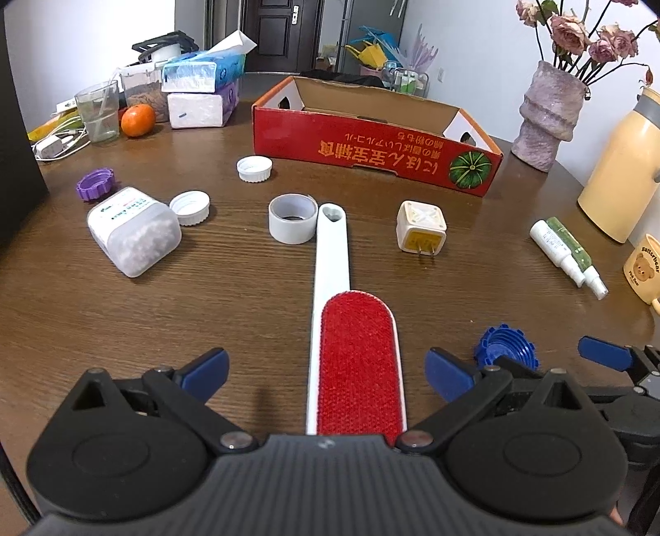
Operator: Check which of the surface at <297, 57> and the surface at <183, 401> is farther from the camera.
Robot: surface at <297, 57>
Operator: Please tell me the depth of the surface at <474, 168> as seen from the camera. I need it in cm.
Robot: 36.3
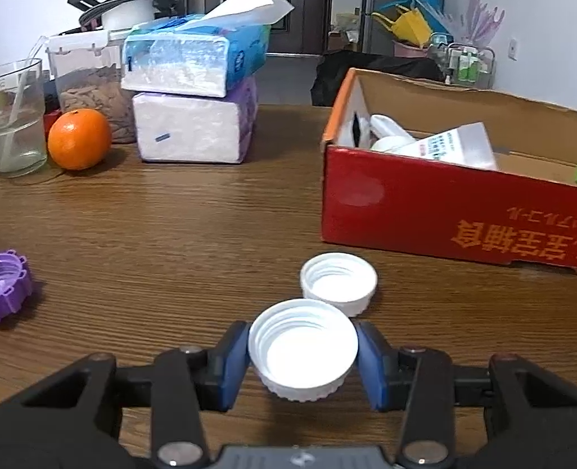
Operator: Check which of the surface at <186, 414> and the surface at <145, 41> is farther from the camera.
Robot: surface at <145, 41>
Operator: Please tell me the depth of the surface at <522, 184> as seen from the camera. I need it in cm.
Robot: 22.6
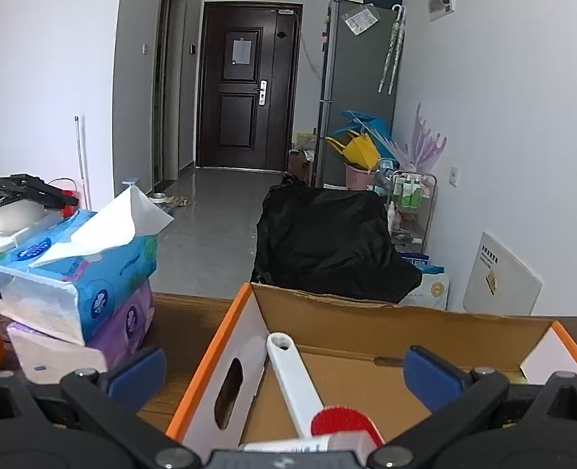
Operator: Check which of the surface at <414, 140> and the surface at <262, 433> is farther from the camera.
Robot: surface at <414, 140>
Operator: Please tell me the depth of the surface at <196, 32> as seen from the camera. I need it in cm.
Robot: 396.7
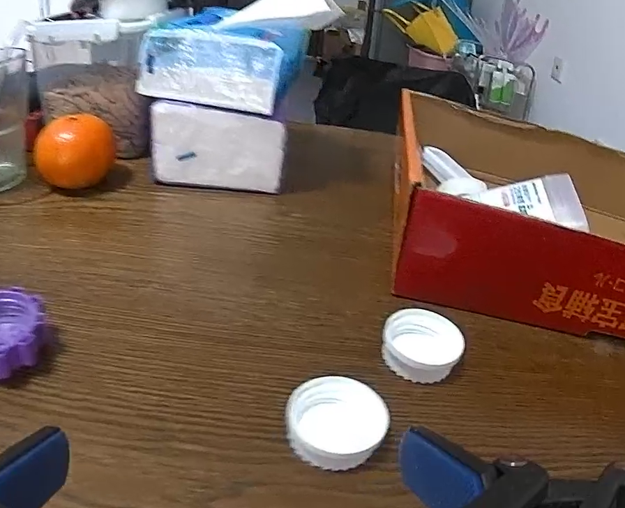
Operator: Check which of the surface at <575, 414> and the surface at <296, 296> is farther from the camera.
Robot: surface at <296, 296>
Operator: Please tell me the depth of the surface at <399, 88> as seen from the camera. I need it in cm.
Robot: 150.6
